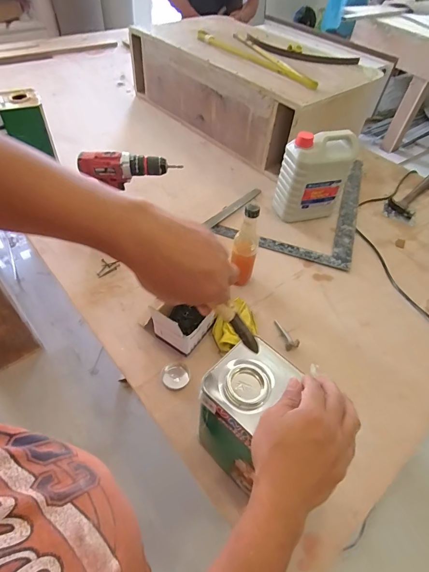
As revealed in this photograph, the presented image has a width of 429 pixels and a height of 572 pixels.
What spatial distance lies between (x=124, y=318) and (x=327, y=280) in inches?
19.50

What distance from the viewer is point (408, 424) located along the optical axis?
1.924 ft

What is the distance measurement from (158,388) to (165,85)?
3.820ft

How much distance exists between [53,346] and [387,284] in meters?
1.464

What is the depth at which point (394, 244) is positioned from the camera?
0.933m

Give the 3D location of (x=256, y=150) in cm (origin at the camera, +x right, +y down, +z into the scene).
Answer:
(14.0, -44.7, 108.3)

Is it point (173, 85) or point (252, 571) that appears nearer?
point (252, 571)

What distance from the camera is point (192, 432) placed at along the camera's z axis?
564 millimetres

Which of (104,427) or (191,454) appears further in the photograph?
(104,427)

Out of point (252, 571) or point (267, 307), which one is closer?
point (252, 571)

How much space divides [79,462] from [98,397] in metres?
1.108

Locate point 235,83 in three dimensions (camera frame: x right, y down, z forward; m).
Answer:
(0.067, -0.634, 1.023)

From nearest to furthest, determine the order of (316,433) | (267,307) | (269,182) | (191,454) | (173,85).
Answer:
(316,433) < (191,454) < (267,307) < (269,182) < (173,85)

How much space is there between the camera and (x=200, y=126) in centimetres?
121.2

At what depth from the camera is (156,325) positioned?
63.7 centimetres

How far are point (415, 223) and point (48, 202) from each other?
107.5 cm

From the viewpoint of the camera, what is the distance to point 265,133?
1.018 metres

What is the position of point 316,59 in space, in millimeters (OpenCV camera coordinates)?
(353, -783, 1130)

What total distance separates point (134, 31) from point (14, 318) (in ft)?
3.852

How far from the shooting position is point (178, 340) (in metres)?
0.619

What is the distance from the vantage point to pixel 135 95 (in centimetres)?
142.9

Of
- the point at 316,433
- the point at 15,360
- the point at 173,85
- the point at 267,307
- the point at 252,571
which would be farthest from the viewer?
the point at 15,360

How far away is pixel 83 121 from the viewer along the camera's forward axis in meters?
1.302
